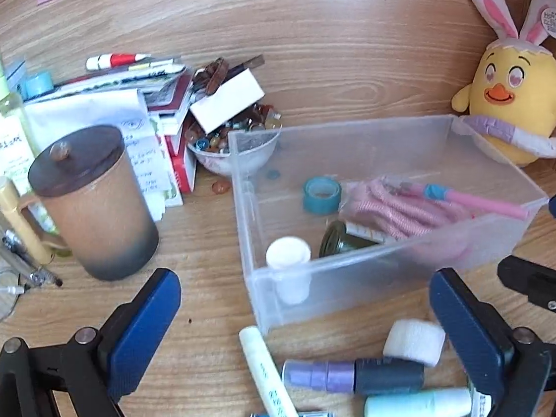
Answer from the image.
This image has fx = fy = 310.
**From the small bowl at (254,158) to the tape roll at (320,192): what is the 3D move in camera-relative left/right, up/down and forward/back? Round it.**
right by 0.07m, down by 0.03m and forward by 0.01m

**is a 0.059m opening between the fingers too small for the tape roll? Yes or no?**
no

